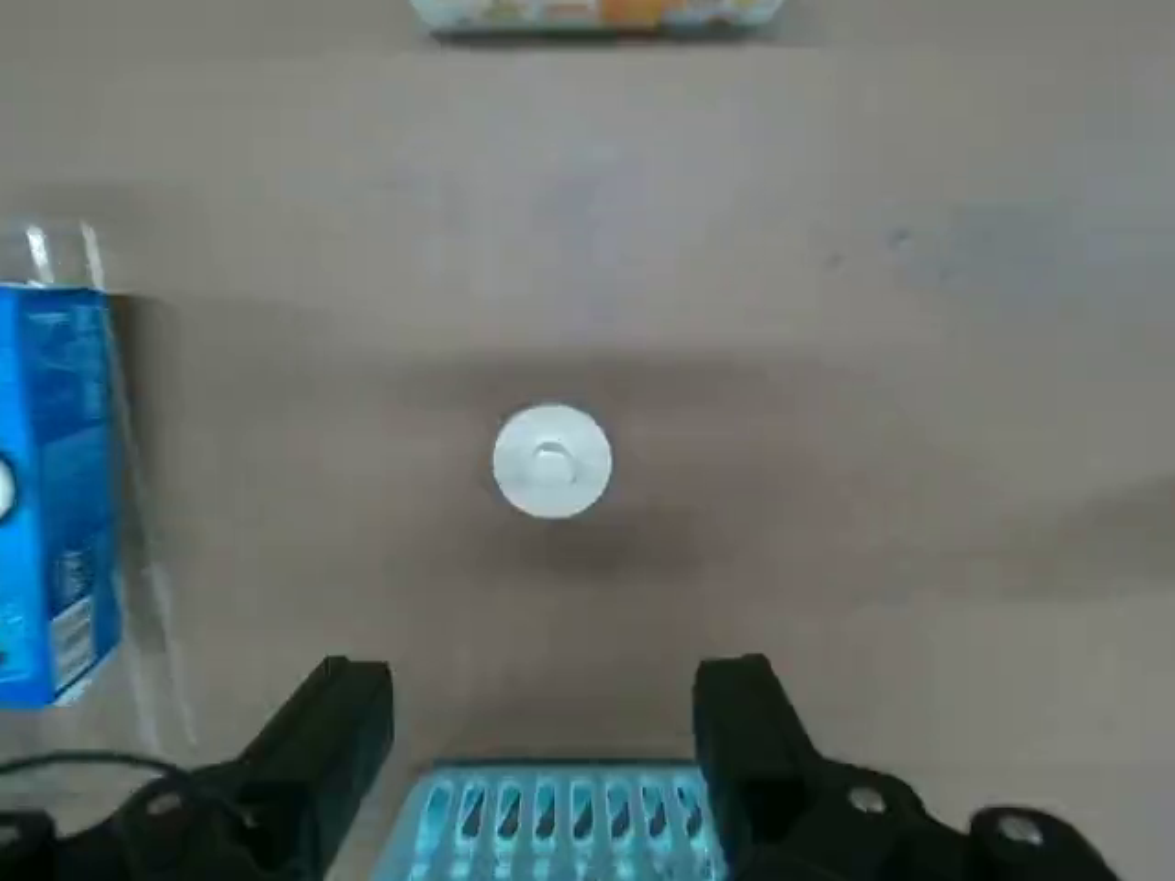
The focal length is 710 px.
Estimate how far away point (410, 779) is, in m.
0.409
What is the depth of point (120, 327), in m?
0.344
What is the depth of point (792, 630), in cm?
39.4
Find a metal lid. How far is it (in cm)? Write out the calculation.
Pixel: (553, 463)
Edge pixels: (492, 461), (614, 461)
Size in the image = 614 − 492 = 122 px
True size ≈ 6.1 cm
Distance = focal length × true size / size in the image = 710 × 6.1 / 122 = 35.5 cm
